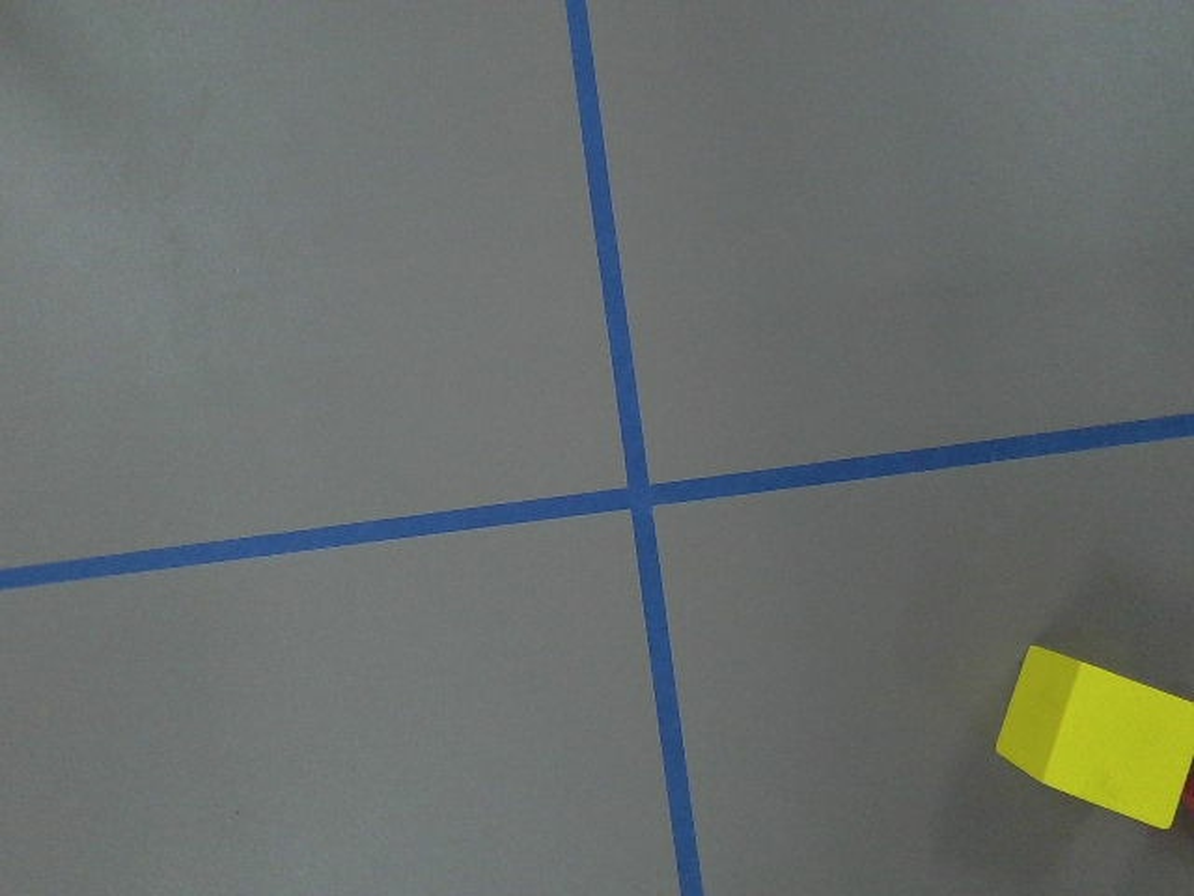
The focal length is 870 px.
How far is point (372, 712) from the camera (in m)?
0.406
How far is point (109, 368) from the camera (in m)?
0.429
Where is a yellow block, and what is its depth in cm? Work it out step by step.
Position in the image: (1092, 732)
Edges: (1078, 795), (1122, 676)
Span in the image = √((1122 - 1078)² + (795 - 676)²) = 127 px
Physical span ≈ 4.8 cm
Distance = focal length × physical span / span in the image = 870 × 4.8 / 127 = 32.9 cm
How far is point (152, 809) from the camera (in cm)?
41.2
